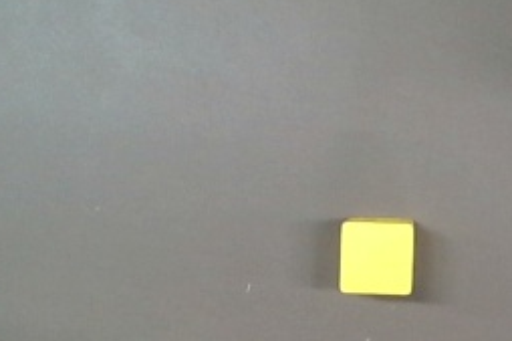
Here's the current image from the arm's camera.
The yellow block seen at <375, 249> is roughly 4.9 cm across.
